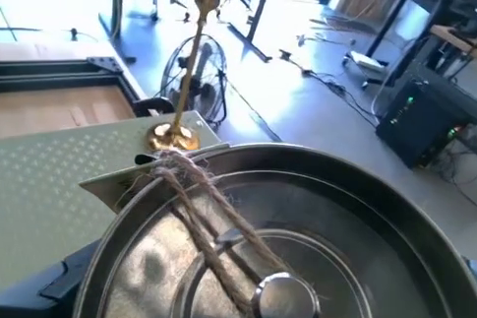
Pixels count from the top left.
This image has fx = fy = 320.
* **distance, fingertips to the squat silver holder at (x=273, y=286) (centimeters):** 4
